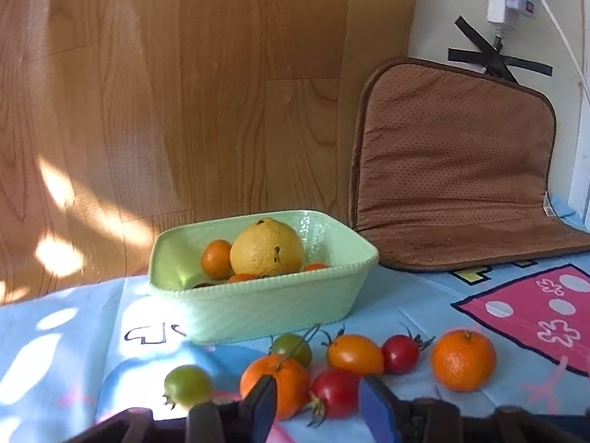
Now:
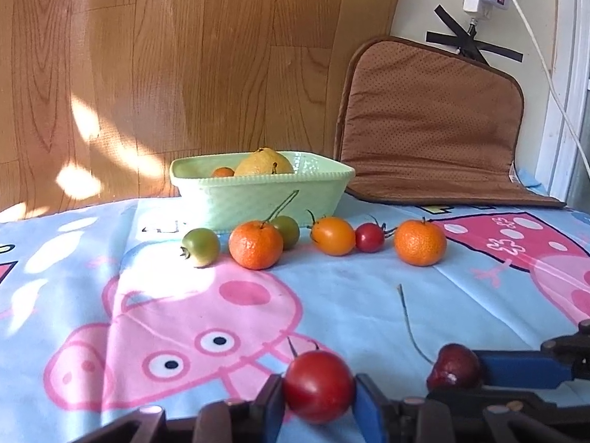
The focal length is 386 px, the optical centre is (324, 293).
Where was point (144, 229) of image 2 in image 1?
[127, 336]
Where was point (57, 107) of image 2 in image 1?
[25, 171]
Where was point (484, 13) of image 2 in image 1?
[510, 23]
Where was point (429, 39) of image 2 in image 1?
[451, 58]
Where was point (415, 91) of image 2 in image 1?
[439, 123]
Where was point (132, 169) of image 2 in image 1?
[117, 237]
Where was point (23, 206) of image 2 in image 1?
[2, 286]
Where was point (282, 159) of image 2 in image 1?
[287, 231]
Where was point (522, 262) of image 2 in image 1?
[579, 359]
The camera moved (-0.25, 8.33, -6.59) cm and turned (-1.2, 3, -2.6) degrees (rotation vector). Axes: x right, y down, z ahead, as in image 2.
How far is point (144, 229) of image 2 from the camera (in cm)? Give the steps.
Match in image 1: (127, 336)
Lens distortion: too large to triangulate
Depth: about 33.9 cm
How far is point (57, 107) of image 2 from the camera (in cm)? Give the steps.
Match in image 1: (25, 171)
Lens distortion: too large to triangulate
Depth: about 37.4 cm
